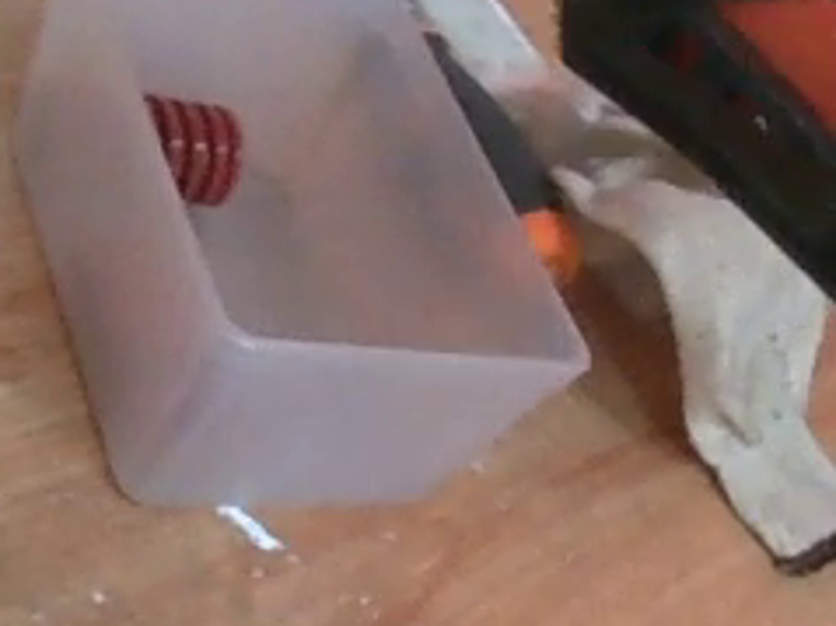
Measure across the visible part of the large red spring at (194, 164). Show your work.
Physical span ≈ 2.7 cm
Edges: (194, 103), (194, 201)
Span in the image = 201 - 103 = 98 px
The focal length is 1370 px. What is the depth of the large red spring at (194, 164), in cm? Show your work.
Distance from the camera = focal length · physical span / span in the image = 1370 · 2.7 / 98 = 37.7 cm
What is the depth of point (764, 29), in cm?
69.7
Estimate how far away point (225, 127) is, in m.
0.393
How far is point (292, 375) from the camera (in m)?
0.299
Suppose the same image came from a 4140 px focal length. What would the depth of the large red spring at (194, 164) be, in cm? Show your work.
Distance from the camera = focal length · physical span / span in the image = 4140 · 2.7 / 98 = 114.1 cm
